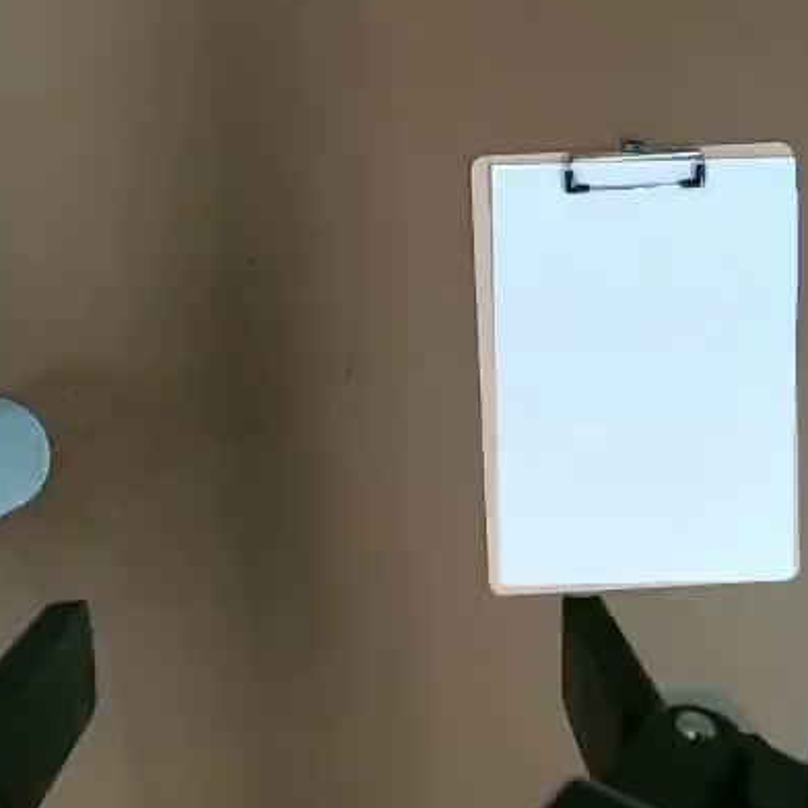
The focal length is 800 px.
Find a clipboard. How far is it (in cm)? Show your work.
Position in the image: (637, 268)
Edges: (633, 142), (652, 583)
Span in the image = √((652 - 633)² + (583 - 142)²) = 441 px
Physical span ≈ 31.4 cm
Depth = focal length × physical span / span in the image = 800 × 31.4 / 441 = 57.0 cm
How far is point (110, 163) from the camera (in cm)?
55.7
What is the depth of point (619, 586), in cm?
57.2
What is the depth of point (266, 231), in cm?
56.0
